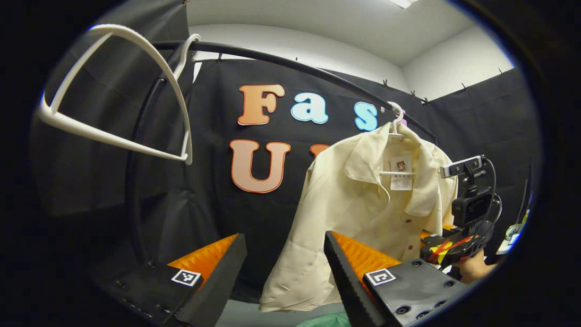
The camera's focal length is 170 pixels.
nearer to lens (the black rail located at <291, 66> / pixel <398, 78>): the black rail located at <291, 66>
pixel <263, 152> depth (from camera): 0.930 m
pixel <213, 234> observed depth: 0.835 m
greater camera distance (pixel <270, 65>, pixel <170, 206>): pixel <270, 65>
pixel <189, 211> depth value: 0.832 m
